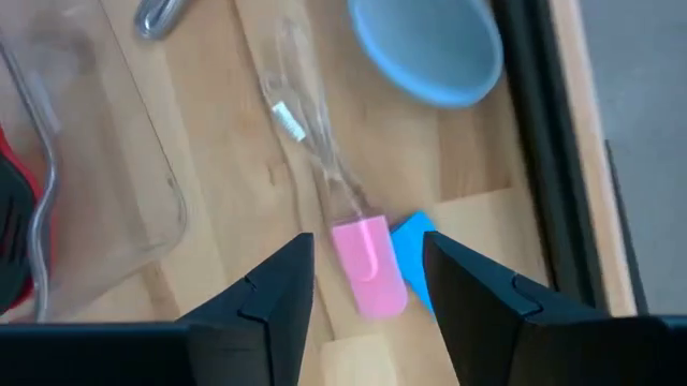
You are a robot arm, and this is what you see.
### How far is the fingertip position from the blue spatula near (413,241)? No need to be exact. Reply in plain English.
Straight-line range from the fingertips to the blue spatula near (413,241): 4 inches.

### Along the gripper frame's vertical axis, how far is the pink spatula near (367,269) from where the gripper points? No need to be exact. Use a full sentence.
The gripper's vertical error to the pink spatula near (367,269), expressed in its own frame, is 2 inches down.

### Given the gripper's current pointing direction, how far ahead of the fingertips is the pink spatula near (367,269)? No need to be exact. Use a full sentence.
Measured along the approach axis, the fingertips are short of the pink spatula near (367,269) by 3 inches.

